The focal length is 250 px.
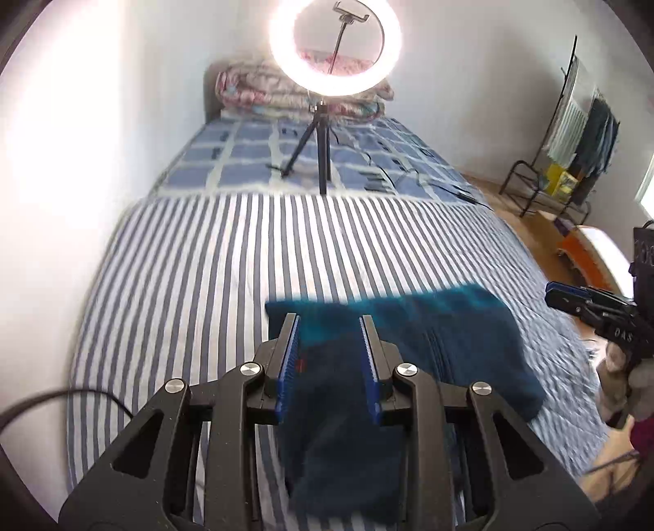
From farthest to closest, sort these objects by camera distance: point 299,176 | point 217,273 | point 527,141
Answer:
point 527,141, point 299,176, point 217,273

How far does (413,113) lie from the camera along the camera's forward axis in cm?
151.1

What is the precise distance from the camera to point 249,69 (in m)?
0.722

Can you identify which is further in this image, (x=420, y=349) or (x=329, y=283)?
(x=329, y=283)

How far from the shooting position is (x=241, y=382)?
0.070 m

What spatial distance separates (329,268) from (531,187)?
220.8 centimetres

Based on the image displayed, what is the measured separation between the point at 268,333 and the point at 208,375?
0.091 metres

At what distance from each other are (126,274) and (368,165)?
0.673 meters

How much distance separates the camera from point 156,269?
1.027ft

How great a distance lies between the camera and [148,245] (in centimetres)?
34.3

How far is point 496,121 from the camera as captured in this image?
1562mm

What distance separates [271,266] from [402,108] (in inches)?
64.44

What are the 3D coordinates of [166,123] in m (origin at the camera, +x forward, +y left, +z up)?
(0.510, 0.425, 0.359)

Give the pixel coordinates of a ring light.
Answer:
(335,49)

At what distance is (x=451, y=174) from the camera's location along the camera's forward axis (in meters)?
0.835

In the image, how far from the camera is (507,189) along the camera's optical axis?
1929mm

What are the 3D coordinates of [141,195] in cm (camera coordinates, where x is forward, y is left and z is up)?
(45.6, 42.2, 14.3)

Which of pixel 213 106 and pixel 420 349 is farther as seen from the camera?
pixel 213 106
